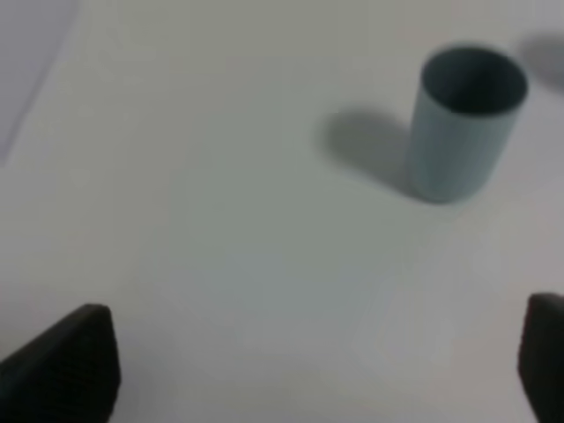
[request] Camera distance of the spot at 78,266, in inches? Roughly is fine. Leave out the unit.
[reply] 12
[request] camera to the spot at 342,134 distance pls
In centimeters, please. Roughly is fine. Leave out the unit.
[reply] 34
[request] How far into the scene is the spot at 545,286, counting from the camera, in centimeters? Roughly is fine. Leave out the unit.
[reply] 28
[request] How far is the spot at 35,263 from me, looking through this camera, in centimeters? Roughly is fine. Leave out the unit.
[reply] 30
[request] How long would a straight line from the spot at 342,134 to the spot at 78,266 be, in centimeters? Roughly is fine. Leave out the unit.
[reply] 18
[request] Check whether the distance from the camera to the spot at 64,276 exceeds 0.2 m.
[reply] yes
